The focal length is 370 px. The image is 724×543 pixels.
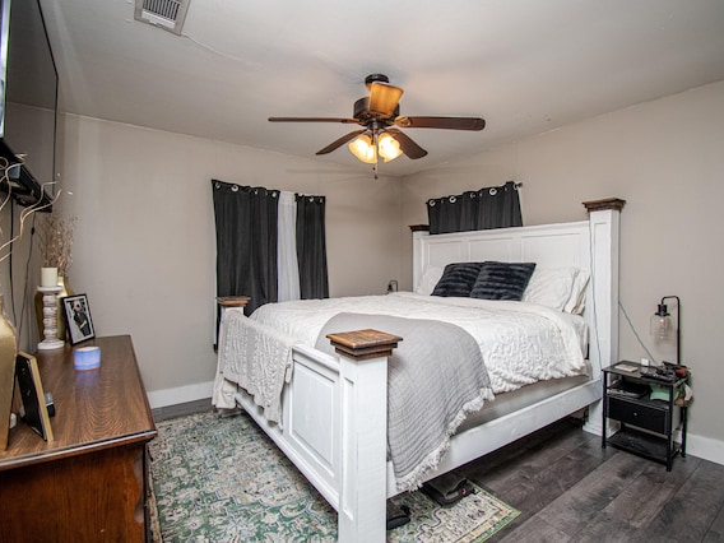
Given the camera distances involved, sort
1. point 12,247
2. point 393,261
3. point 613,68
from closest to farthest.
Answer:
1. point 12,247
2. point 613,68
3. point 393,261

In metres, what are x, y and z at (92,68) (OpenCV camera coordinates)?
(-1.64, -1.24, 2.34)

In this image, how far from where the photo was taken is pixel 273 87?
2.49 meters

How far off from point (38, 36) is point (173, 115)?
52.6 inches

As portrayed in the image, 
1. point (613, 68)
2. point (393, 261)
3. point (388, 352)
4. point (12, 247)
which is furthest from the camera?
point (393, 261)

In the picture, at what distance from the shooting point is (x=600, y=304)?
2744mm

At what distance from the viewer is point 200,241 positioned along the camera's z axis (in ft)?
11.8

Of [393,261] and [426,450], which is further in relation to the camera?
[393,261]

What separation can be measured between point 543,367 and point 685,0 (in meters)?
1.94

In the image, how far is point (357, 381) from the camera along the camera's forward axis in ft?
4.62

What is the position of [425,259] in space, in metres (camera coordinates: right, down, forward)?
(0.75, -0.14, 4.33)

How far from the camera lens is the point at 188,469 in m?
2.30

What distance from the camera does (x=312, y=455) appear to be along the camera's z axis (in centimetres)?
183

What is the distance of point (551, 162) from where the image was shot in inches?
128

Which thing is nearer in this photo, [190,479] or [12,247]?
[12,247]

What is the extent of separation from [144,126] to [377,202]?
258cm

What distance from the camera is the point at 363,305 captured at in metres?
2.99

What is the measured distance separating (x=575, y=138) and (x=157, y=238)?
3.76 metres

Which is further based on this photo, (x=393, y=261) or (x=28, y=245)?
(x=393, y=261)

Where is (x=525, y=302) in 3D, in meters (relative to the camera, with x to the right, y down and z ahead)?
(1.29, 0.25, 2.85)

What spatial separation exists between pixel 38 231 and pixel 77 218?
296 millimetres

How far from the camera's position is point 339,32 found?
189cm

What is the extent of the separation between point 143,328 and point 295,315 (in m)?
1.72
